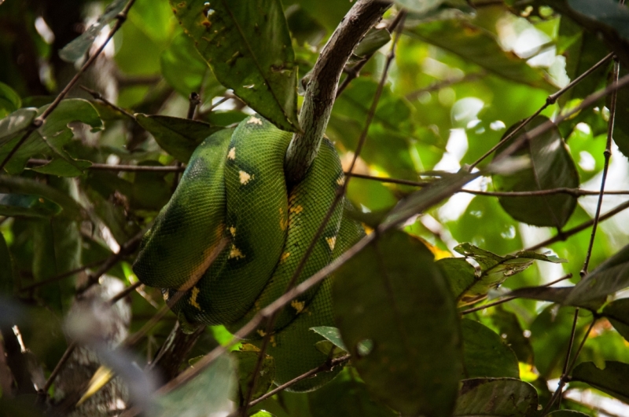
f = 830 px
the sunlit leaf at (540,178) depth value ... 27.2 in.
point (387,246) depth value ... 19.1 in.
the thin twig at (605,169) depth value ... 23.6 in.
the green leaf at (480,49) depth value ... 32.2 in.
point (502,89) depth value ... 42.5 in.
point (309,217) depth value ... 24.9 in.
